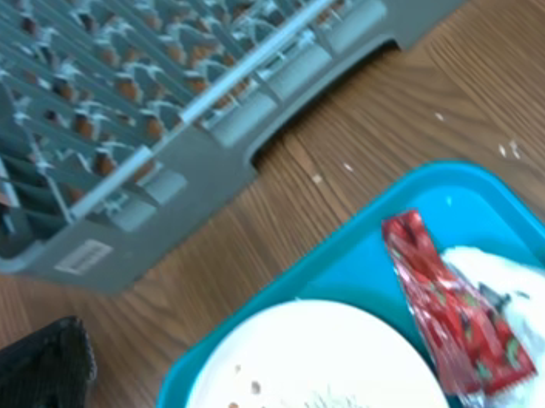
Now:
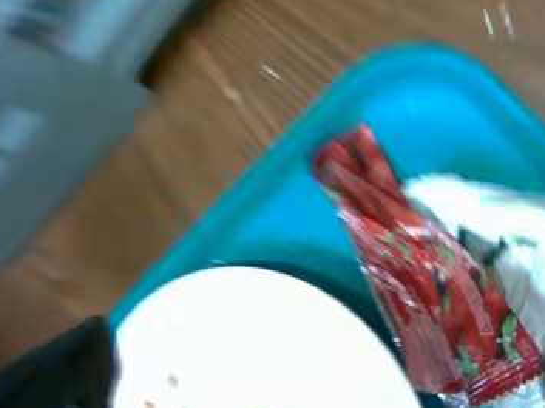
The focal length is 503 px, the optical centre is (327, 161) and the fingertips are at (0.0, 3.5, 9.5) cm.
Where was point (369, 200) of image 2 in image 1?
[417, 261]
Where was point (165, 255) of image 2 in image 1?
[260, 291]
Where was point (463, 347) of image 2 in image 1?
[480, 362]
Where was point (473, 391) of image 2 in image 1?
[488, 387]
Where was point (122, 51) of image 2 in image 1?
[252, 143]
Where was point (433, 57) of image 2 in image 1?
[465, 169]
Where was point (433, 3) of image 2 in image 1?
[464, 132]
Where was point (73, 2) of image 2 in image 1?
[234, 109]
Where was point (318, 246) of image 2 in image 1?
[376, 293]
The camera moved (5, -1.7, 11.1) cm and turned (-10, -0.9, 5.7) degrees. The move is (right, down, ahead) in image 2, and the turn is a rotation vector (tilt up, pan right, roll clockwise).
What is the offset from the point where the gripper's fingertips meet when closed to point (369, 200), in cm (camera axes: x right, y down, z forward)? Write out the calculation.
In image 1: (417, 261)
Lens distortion: small
Corrected for the turn = (417, 261) rotated by (10, 0.9, -5.7) degrees = (429, 163)
Shift in x = 429 - 369 = 60 px
Pixels from centre = 429 - 327 = 102 px
Depth = (focal length * move right - pixels from centre * move ahead) / shift = (503 * 5 - 102 * 11.1) / 60 = (2515 - 1132.2) / 60 = 1382.8 / 60 = 23.0 cm
Right of the camera = (x - centre x) * depth / focal length = (369 - 327) * 23.0 / 503 = 1.9 cm
Down from the camera = (y - centre y) * depth / focal length = (200 - 161) * 23.0 / 503 = 1.8 cm
Offset = (right, down, depth) - fingertips = (1.9, 1.8, 23.0) - (0.0, 3.5, 9.5) = (1.9, -1.7, 13.5) cm
Would the fingertips close on that exact spot? no
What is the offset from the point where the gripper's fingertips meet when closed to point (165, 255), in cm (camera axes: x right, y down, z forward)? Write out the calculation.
In image 1: (260, 291)
Lens distortion: small
Corrected for the turn = (260, 291) rotated by (10, 0.9, -5.7) degrees = (278, 206)
Shift in x = 278 - 165 = 113 px
Pixels from centre = 278 - 327 = -49 px
Depth = (focal length * move right - pixels from centre * move ahead) / shift = (503 * 5 - (-49) * 11.1) / 113 = (2515 - (-543.9)) / 113 = 3058.9 / 113 = 27.1 cm
Right of the camera = (x - centre x) * depth / focal length = (165 - 327) * 27.1 / 503 = -8.7 cm
Down from the camera = (y - centre y) * depth / focal length = (255 - 161) * 27.1 / 503 = 5.1 cm
Offset = (right, down, depth) - fingertips = (-8.7, 5.1, 27.1) - (0.0, 3.5, 9.5) = (-8.7, 1.6, 17.6) cm
Would the fingertips close on that exact spot? no
